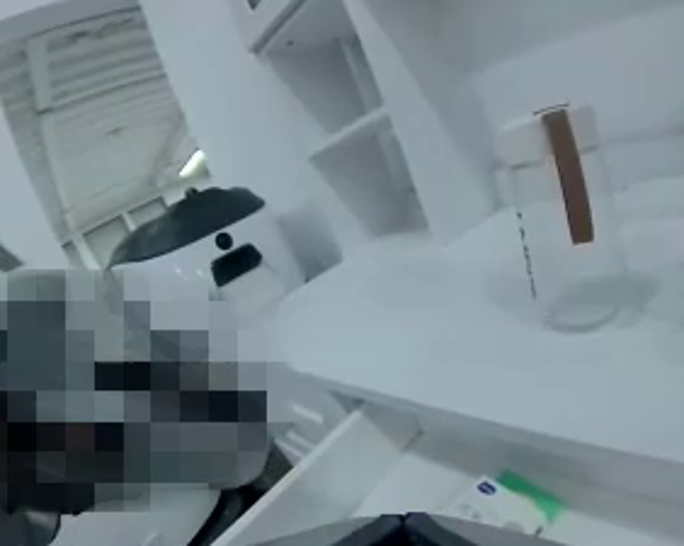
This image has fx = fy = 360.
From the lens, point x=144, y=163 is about 166.4 inches away.
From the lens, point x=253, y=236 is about 46.3 inches away.
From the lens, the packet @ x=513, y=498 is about 9.5 inches away.
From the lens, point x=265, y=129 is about 51.9 inches away.
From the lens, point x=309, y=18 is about 26.4 inches away.
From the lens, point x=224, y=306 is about 42.9 inches away.
